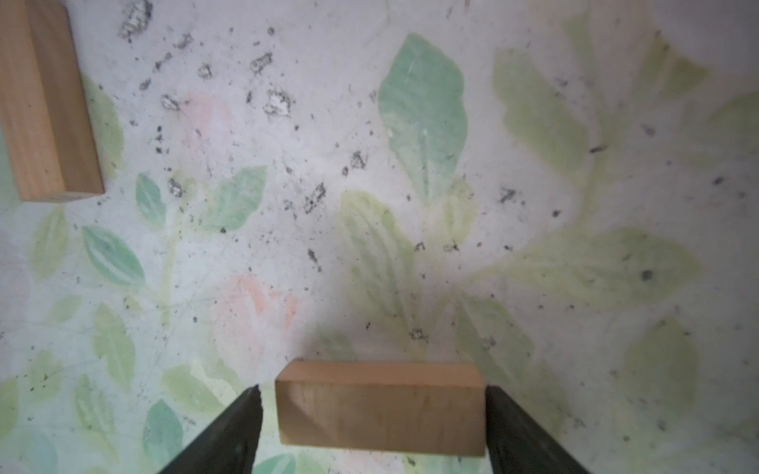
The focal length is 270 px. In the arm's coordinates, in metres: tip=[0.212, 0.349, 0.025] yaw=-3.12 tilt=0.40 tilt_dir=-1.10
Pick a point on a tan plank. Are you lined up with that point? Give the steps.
Tan plank: pixel (378, 410)
Spot straight below the gripper: (369, 402)
Error right in the image ~ 0.004 m
Error up in the image ~ -0.002 m
Image right, in the arm's axes = (cos(yaw), sin(yaw)) = (cos(-3.12), sin(-3.12)) = (-1.000, -0.022)
Image up, in the arm's axes = (-sin(yaw), cos(yaw)) = (0.022, -1.000)
Move = error right * image right + error up * image up = 0.004 * (-1.000, -0.022) + (-0.002) * (0.022, -1.000) = (-0.004, 0.002) m
New position = tip + move = (0.212, 0.349) + (-0.004, 0.002) = (0.208, 0.351) m
Distance to move = sqrt((-0.004)**2 + 0.002**2) = 0.004 m
Lined up (within 0.02 m)? 0.004 < 0.02, so yes
